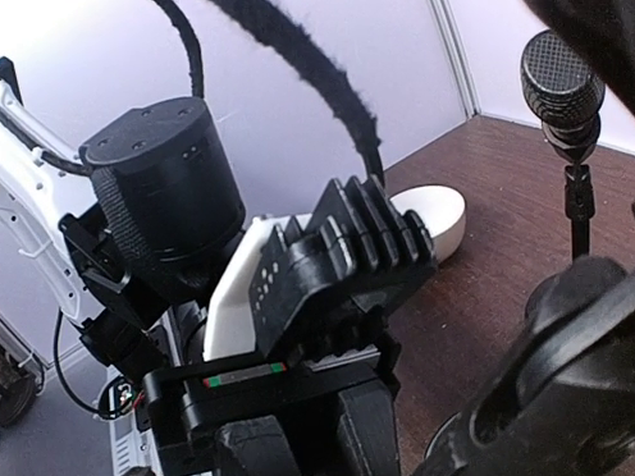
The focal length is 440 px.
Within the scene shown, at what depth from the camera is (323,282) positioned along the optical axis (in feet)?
0.278

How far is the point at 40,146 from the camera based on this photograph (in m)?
0.258

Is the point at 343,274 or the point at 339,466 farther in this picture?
the point at 339,466

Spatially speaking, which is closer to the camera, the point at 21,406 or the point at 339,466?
the point at 339,466

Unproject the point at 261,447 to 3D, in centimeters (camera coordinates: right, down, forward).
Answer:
(-1.7, 6.3, 12.1)

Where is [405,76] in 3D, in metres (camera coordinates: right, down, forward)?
(0.171, -0.317, 0.800)

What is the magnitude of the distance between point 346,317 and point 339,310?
1.2 centimetres

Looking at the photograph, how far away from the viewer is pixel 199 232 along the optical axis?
0.572 feet

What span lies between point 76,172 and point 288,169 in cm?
53.0

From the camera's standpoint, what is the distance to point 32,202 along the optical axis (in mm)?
243

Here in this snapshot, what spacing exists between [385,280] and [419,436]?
313 mm

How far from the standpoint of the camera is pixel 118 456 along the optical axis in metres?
0.451

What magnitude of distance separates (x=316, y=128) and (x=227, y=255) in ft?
2.003

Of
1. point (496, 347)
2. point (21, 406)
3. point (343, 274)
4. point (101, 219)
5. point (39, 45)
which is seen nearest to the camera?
point (343, 274)

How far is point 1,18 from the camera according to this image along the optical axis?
1.563 feet

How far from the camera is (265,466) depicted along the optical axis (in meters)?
0.117

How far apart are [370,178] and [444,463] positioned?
0.062 m

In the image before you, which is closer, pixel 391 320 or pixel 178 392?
pixel 178 392

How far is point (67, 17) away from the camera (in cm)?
52.4

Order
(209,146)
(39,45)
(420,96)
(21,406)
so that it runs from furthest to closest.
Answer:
(420,96) → (21,406) → (39,45) → (209,146)

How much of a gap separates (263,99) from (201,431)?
25.84 inches

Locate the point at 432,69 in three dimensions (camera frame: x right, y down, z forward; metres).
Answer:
(0.233, -0.343, 0.820)

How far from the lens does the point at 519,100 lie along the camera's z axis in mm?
741
